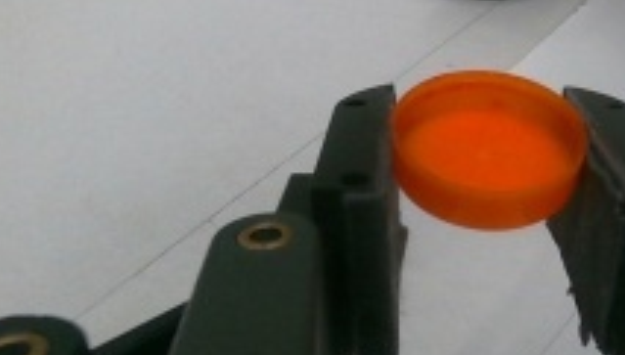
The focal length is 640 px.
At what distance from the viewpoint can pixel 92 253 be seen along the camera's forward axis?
182 mm

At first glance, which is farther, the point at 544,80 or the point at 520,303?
the point at 544,80

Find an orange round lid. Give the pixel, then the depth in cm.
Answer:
[488,145], 10.3 cm

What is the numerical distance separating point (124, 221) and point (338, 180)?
0.116m

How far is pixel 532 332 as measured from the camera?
0.511ft

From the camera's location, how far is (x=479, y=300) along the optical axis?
163 millimetres

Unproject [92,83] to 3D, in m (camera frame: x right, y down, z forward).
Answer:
(-0.068, -0.030, 0.220)

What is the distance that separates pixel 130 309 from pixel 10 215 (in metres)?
0.047

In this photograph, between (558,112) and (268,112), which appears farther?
(268,112)

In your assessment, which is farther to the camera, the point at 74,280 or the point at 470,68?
the point at 470,68

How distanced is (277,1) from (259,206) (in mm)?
89

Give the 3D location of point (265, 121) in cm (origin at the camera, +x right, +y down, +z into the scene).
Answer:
(-1.3, -1.7, 20.6)

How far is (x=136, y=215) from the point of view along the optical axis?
189mm

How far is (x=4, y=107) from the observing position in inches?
8.53

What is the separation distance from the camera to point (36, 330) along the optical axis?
68 millimetres

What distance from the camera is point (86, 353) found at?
67 mm

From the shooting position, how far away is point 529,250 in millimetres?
170

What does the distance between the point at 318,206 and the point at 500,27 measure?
0.544 feet
